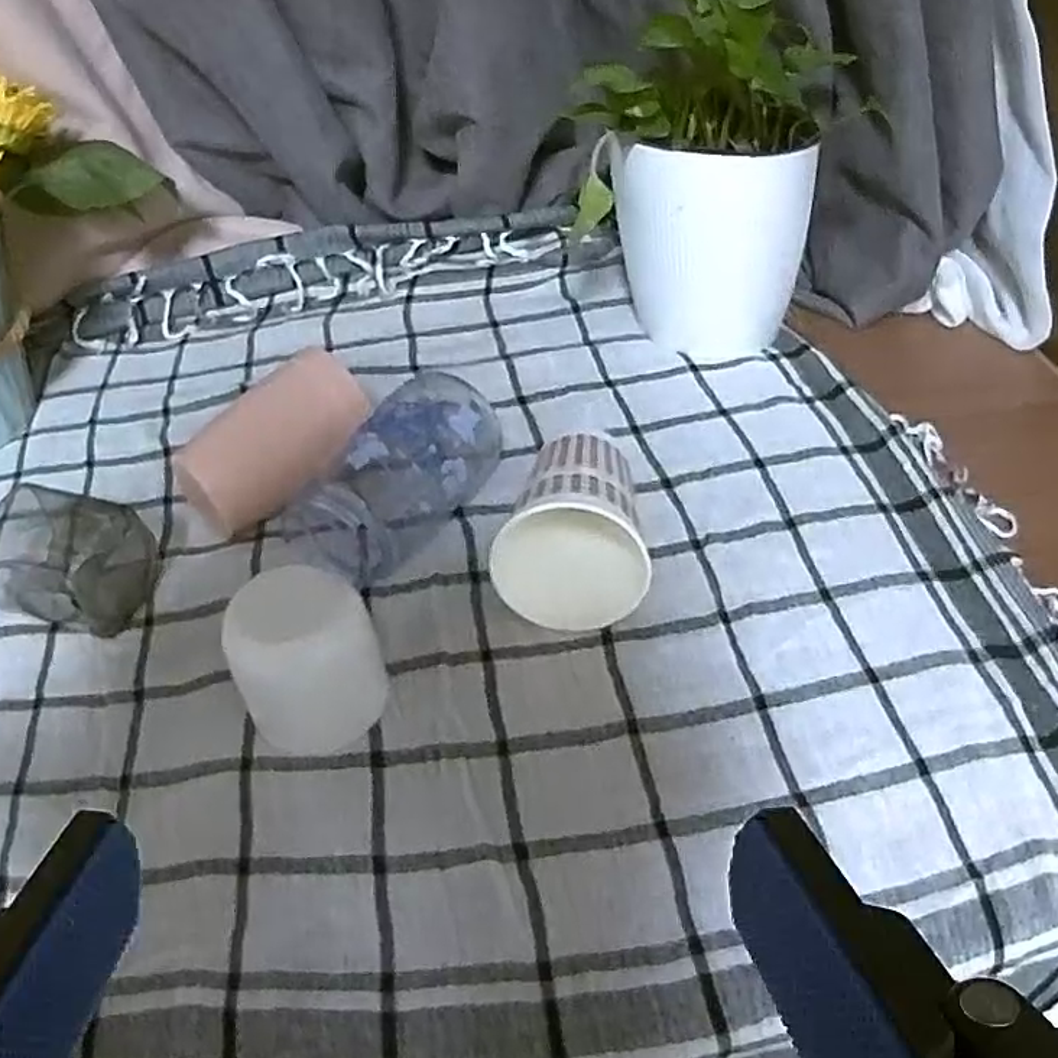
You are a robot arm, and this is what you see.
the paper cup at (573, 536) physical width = 71 mm
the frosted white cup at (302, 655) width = 65 mm
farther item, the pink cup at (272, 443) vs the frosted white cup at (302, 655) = the pink cup
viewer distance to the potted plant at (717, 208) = 493 mm
